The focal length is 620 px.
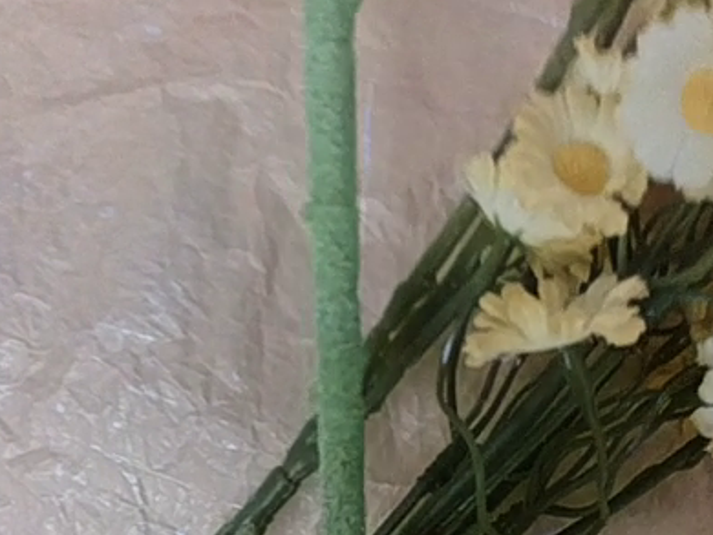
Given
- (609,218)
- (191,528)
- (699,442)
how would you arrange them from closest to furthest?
(609,218), (699,442), (191,528)

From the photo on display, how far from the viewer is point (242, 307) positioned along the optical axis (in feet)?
0.40

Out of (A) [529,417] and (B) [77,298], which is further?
(B) [77,298]

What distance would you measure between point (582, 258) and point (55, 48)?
0.14m

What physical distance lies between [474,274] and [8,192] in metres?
0.12

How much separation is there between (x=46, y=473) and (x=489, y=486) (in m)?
0.10

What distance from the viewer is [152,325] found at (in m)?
0.13

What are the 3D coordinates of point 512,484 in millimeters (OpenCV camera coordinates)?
(27, 37, 101)

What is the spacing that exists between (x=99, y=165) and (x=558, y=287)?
0.10 meters

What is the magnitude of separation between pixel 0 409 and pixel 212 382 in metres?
0.06

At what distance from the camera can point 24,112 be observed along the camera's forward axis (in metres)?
0.14

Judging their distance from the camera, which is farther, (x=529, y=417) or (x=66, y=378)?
(x=66, y=378)

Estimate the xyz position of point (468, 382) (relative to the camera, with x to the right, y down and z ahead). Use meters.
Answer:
(0.020, 0.020, 0.107)

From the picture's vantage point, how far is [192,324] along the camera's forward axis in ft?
0.41

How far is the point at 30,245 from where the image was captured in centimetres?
13.7

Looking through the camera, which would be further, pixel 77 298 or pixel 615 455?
pixel 77 298

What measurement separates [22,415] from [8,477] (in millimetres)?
18

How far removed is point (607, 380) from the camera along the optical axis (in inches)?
3.70

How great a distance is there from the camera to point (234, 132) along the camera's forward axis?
0.13 meters

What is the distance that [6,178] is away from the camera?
0.462ft

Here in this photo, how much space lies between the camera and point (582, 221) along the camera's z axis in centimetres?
7.3

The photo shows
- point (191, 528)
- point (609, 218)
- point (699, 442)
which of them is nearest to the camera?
point (609, 218)

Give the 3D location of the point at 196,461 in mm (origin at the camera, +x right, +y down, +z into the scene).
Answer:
(-33, 40, 121)
